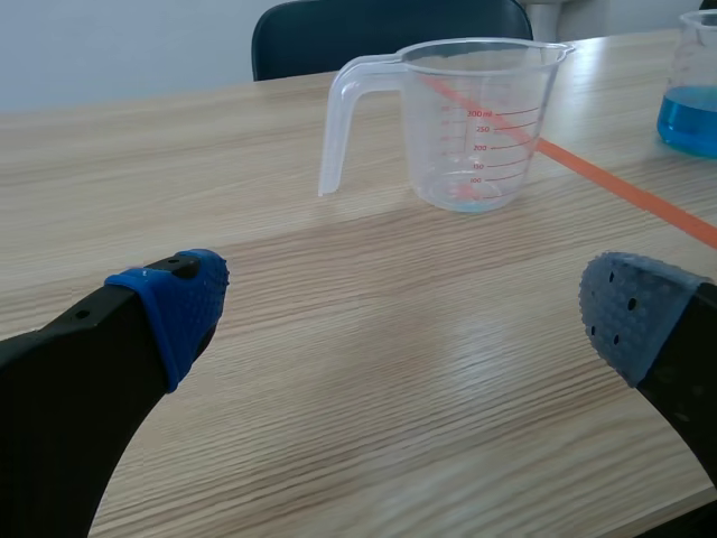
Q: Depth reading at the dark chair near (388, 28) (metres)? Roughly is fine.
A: 0.66
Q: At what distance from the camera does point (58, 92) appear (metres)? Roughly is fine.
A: 1.01
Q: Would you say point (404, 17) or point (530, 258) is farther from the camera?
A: point (404, 17)
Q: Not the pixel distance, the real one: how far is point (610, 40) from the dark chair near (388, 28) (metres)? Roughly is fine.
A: 0.37
